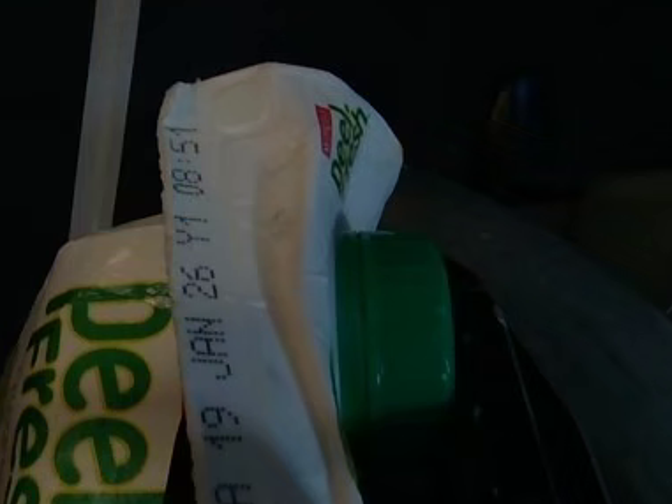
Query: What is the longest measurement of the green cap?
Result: Around 2.1cm.
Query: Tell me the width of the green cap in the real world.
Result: Around 1.2cm.
